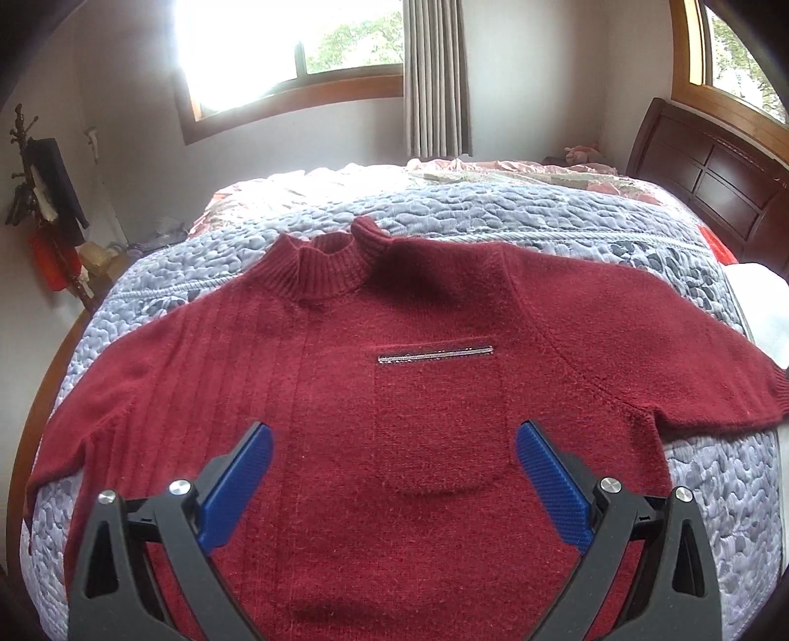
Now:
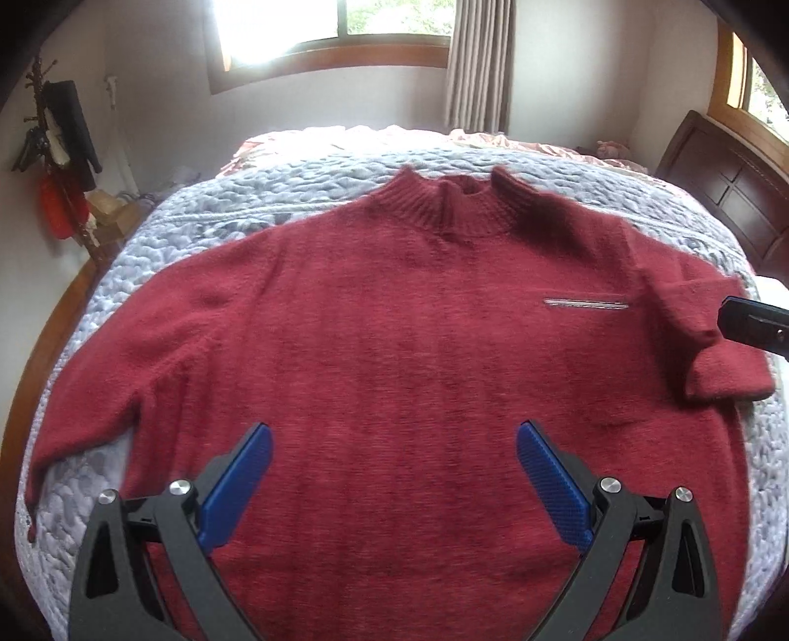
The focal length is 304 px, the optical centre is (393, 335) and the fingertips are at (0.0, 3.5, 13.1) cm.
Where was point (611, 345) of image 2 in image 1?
[449, 401]
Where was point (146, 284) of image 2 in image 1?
[101, 355]
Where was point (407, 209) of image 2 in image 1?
[275, 279]
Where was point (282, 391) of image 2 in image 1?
[165, 444]
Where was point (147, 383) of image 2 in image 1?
[89, 434]
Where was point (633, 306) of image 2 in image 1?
[500, 349]
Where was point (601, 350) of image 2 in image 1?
[431, 410]
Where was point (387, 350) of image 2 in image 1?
[231, 414]
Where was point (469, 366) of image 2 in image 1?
[281, 430]
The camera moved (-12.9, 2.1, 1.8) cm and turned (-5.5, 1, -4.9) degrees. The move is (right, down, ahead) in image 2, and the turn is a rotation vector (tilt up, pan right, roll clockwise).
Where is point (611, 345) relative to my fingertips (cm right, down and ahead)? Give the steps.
Same point in image 1: (449, 401)
Lens distortion: too large to triangulate
Depth by eye ≈ 18.0 cm
Right of the camera ≈ 15.9 cm
Down from the camera ≈ 0.7 cm
Offset = (right, down, depth) − fingertips = (15.9, 0.7, 18.0) − (0.0, 3.5, 13.1) = (15.9, -2.8, 4.9) cm
Between the fingers? no
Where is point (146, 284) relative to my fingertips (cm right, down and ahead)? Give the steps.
Same point in image 1: (101, 355)
Lens distortion: too large to triangulate
Depth by eye ≈ 21.6 cm
Right of the camera ≈ -23.7 cm
Down from the camera ≈ -4.9 cm
Offset = (right, down, depth) − fingertips = (-23.7, -4.9, 21.6) − (0.0, 3.5, 13.1) = (-23.7, -8.4, 8.5) cm
Between the fingers? no
